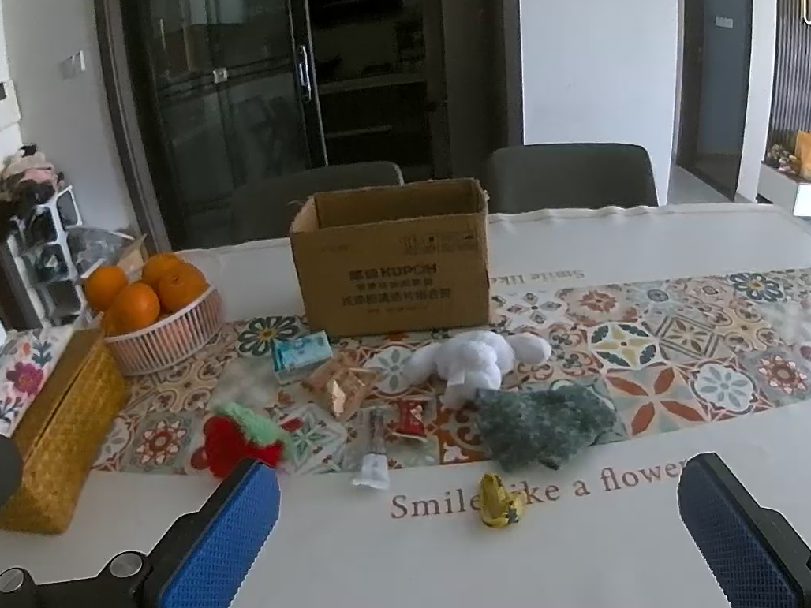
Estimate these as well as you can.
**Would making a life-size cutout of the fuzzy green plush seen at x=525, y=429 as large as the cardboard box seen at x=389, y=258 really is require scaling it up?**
yes

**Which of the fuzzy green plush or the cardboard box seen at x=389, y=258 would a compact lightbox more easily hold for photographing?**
the fuzzy green plush

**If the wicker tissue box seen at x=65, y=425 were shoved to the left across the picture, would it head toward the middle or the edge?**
the edge

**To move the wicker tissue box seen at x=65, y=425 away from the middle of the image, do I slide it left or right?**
left

